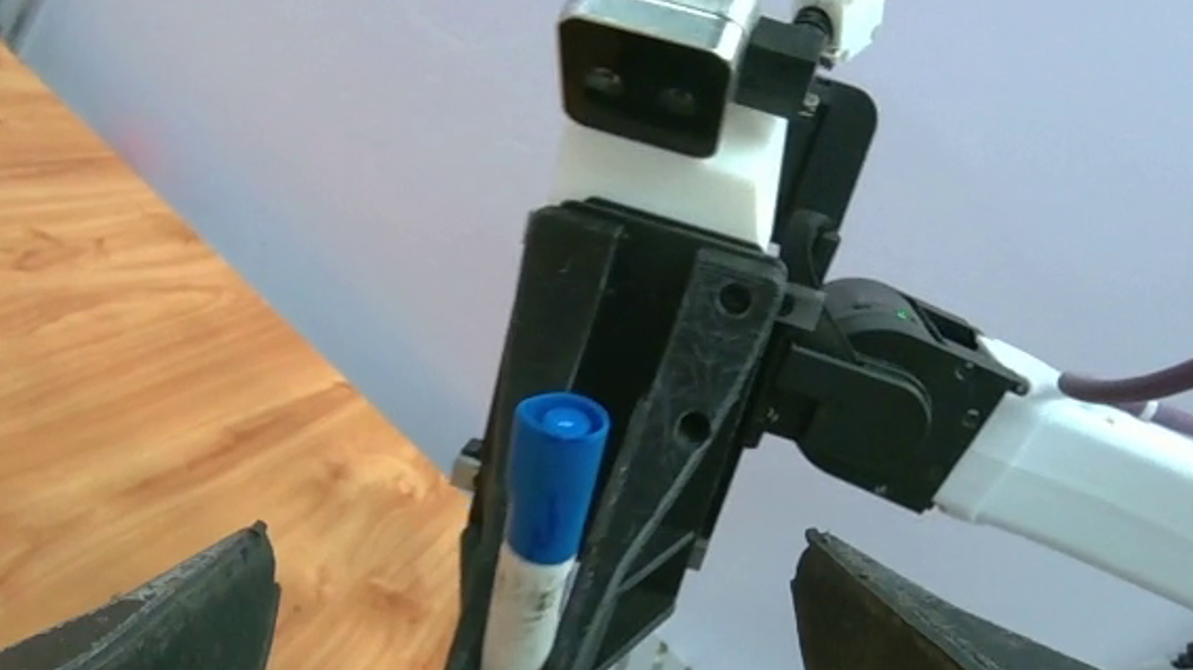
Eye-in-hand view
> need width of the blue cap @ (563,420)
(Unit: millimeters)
approx. 17 mm
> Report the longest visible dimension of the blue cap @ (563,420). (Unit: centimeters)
approx. 3.3 cm
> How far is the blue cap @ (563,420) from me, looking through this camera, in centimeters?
approx. 16.8 cm
